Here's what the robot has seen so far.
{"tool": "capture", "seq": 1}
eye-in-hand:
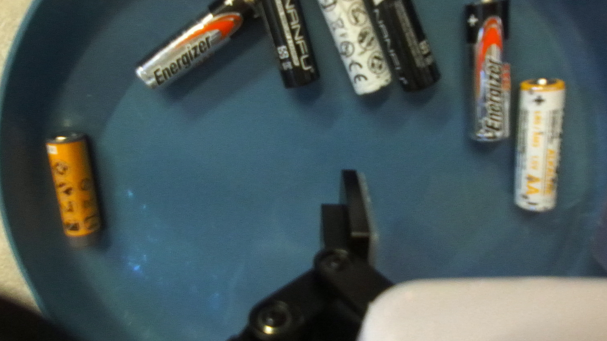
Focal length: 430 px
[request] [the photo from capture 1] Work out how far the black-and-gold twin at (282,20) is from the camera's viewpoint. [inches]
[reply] 5.7 inches
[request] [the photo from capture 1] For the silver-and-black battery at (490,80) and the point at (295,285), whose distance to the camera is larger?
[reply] The silver-and-black battery at (490,80)
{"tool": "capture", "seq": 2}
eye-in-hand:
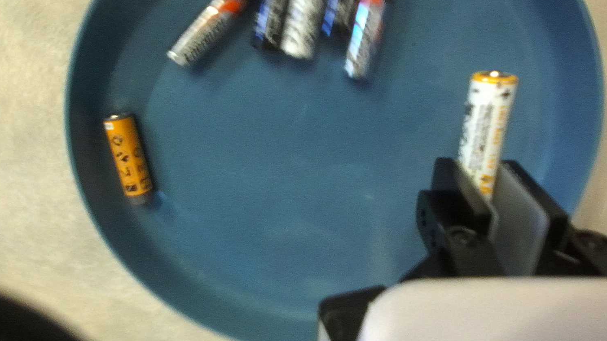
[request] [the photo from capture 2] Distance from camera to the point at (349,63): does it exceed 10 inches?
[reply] No
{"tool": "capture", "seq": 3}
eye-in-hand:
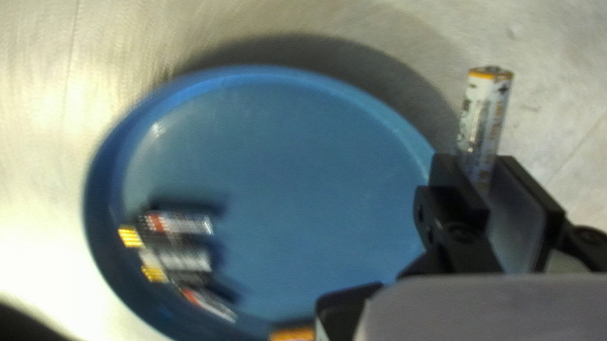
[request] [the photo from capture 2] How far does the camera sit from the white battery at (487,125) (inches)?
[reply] 5.4 inches
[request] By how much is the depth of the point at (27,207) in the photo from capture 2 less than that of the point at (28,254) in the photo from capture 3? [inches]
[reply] 3.4 inches
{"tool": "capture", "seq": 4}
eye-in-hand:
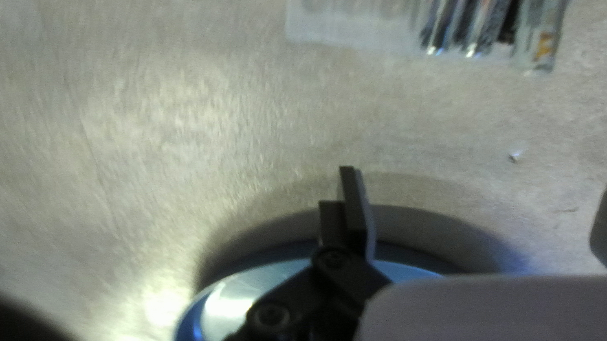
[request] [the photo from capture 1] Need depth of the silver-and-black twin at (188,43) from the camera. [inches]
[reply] 5.9 inches
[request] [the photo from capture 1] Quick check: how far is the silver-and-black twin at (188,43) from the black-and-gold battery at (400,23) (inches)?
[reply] 2.9 inches
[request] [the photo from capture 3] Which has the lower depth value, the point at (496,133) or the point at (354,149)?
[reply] The point at (496,133)
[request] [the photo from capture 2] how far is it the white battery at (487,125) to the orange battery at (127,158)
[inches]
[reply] 6.6 inches
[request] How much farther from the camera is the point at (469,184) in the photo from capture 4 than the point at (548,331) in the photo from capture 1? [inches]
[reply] 6.5 inches
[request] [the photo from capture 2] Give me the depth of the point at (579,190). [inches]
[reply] 8.4 inches
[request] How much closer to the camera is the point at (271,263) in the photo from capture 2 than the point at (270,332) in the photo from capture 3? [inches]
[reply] 4.2 inches
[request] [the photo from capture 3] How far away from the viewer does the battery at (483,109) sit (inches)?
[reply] 5.4 inches
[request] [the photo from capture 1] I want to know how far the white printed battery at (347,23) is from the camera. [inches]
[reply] 5.7 inches
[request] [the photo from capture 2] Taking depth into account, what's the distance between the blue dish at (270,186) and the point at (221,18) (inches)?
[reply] 3.6 inches
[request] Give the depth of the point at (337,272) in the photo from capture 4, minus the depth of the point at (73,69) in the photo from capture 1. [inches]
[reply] -2.5 inches
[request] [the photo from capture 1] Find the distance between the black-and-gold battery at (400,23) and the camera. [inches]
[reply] 5.7 inches
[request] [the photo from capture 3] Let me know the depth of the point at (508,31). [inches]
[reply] 9.2 inches
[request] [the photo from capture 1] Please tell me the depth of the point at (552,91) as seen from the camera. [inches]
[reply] 6.0 inches
